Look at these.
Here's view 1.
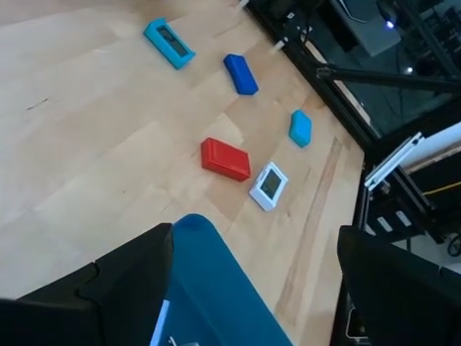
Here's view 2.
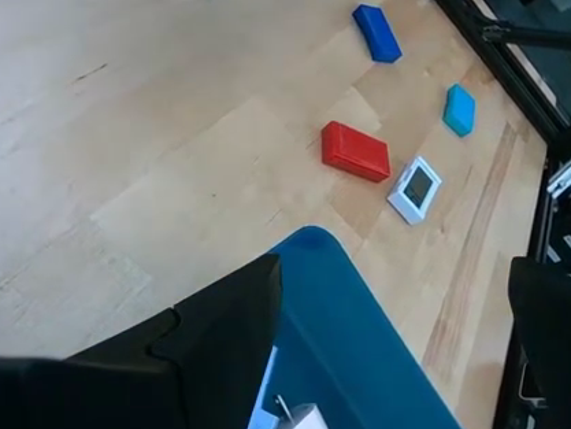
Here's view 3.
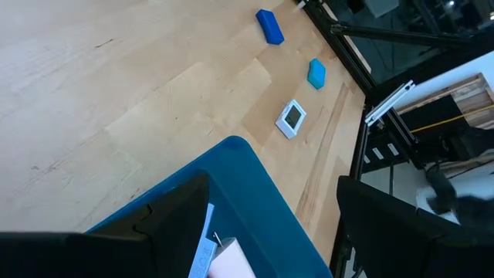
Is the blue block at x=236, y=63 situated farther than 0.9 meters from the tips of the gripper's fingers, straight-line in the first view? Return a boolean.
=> False
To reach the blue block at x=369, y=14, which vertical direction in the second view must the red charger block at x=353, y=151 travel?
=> Up
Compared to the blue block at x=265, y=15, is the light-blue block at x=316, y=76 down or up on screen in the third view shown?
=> Down
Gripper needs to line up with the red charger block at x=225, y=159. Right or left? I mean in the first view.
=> Left
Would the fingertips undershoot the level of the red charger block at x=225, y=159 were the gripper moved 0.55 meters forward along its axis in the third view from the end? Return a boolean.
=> False
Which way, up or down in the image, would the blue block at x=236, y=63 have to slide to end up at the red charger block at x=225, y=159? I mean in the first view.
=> Down
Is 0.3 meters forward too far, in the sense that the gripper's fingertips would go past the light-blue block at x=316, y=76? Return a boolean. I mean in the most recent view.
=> False
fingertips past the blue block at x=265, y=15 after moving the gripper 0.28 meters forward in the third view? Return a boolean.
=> False
